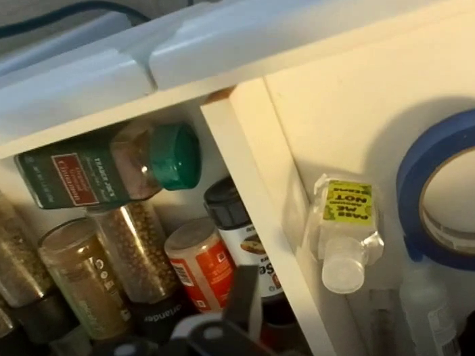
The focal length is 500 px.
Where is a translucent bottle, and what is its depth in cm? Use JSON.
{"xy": [342, 227], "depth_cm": 28.0}
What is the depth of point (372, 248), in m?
0.28
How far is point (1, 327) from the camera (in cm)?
40.4
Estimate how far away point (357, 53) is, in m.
0.29
